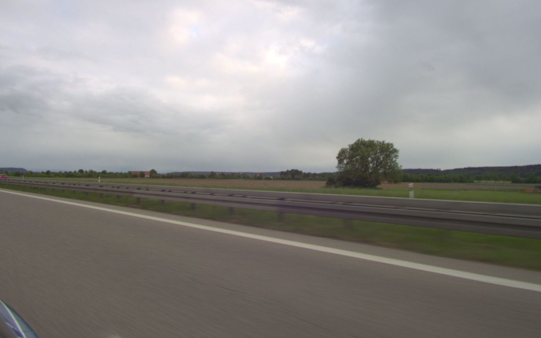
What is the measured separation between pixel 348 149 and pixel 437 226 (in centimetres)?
7462

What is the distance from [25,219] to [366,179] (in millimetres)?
75977

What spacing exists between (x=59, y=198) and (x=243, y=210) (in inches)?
516

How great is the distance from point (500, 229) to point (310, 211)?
3.68m

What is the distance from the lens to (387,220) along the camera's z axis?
646cm

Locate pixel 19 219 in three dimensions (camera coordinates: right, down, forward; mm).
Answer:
(-7867, 1548, 9250)

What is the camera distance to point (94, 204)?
45.9 feet

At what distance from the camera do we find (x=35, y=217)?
32.1 feet

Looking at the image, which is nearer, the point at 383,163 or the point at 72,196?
the point at 72,196

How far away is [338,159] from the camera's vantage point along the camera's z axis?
80.7 m

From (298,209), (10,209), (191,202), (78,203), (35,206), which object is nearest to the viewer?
(298,209)

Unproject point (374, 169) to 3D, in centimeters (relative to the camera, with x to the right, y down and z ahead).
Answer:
(2483, 3, 7422)

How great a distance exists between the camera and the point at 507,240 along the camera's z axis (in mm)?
5773

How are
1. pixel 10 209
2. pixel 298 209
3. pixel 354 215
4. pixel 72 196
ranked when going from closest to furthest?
pixel 354 215 → pixel 298 209 → pixel 10 209 → pixel 72 196

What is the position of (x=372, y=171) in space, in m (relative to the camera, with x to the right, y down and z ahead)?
(25.01, 0.52, 76.30)

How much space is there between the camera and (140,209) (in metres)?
11.8

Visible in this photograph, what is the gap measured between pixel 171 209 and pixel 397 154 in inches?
2897

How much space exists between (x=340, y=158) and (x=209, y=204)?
7095cm

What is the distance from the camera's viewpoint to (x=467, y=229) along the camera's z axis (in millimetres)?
5576

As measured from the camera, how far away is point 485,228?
17.8ft

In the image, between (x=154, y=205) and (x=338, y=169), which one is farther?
(x=338, y=169)

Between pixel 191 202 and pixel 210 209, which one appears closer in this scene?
pixel 191 202

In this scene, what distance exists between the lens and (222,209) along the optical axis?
11.2m
